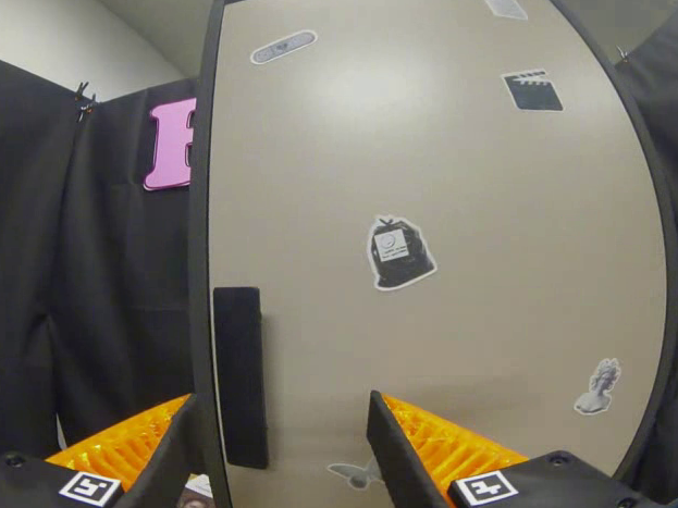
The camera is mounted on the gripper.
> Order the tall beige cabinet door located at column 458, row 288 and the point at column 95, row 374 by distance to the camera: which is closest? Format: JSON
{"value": "tall beige cabinet door located at column 458, row 288"}
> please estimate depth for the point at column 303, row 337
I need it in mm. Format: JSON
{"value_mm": 212}
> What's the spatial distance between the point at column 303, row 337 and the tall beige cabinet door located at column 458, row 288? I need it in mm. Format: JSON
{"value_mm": 102}
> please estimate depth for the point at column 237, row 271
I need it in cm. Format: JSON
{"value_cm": 22.0}
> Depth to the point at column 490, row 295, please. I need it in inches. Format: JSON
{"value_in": 7.9}
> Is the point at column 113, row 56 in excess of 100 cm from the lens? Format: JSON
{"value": true}
